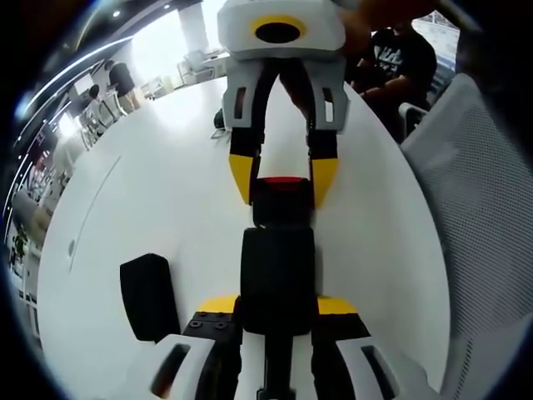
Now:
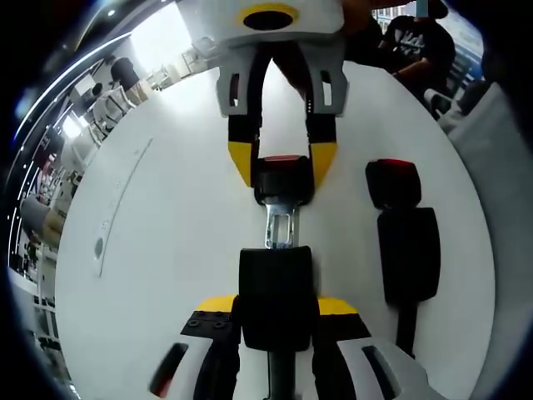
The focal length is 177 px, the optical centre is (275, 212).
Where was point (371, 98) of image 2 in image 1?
hidden
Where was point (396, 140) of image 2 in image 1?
hidden
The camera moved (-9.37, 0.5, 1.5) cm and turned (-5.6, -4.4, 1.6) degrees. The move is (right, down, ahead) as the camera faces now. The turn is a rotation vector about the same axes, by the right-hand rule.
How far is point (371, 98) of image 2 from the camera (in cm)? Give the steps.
Match in image 1: hidden, so can't triangulate
Depth by eye: about 22.7 cm
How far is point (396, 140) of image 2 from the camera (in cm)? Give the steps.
Match in image 1: hidden, so can't triangulate
Depth by eye: about 17.8 cm
